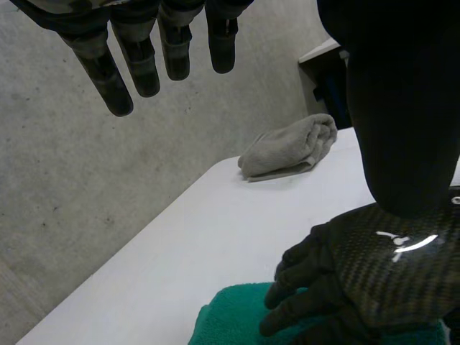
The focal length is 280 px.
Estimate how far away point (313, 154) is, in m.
0.585
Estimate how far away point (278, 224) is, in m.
0.468
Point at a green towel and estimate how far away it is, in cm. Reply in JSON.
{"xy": [230, 316], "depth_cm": 27.7}
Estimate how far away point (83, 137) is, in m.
0.667
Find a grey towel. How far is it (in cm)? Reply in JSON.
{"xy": [287, 147], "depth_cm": 58.6}
